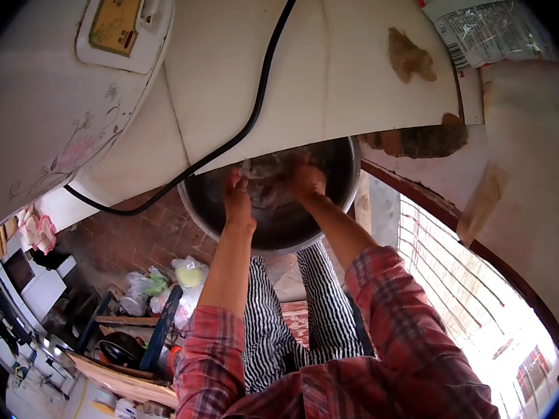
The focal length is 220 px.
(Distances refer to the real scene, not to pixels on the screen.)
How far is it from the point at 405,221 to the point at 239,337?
1120 mm

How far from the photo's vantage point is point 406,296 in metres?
0.21

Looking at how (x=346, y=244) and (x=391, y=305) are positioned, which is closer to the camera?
(x=391, y=305)

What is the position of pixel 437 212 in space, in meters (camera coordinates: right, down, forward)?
(0.304, 0.003, 0.332)

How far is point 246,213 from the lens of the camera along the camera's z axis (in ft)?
1.20

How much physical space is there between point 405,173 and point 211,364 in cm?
52.9

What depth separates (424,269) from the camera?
90.7 cm

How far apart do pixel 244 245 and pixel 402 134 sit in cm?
28.6

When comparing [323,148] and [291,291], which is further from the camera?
[291,291]

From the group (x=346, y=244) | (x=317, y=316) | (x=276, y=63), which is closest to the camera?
(x=276, y=63)

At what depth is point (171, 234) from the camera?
3.340 ft

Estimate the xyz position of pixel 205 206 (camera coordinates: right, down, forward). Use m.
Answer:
(-0.172, -0.008, 0.480)

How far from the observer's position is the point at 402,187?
466 millimetres

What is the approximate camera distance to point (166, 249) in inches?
41.33

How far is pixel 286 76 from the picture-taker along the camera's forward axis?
0.15 meters

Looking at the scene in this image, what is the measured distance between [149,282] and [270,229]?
0.89m

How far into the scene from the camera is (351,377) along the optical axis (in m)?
0.18

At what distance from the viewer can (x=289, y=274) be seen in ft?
3.86

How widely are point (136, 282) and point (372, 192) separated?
4.402 ft

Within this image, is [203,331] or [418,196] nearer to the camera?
[203,331]

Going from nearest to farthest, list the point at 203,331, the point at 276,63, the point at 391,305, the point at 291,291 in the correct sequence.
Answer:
the point at 276,63
the point at 391,305
the point at 203,331
the point at 291,291

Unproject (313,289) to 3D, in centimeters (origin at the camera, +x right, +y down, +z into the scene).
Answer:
(10.6, 25.0, 63.5)

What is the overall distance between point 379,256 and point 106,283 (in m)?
1.78
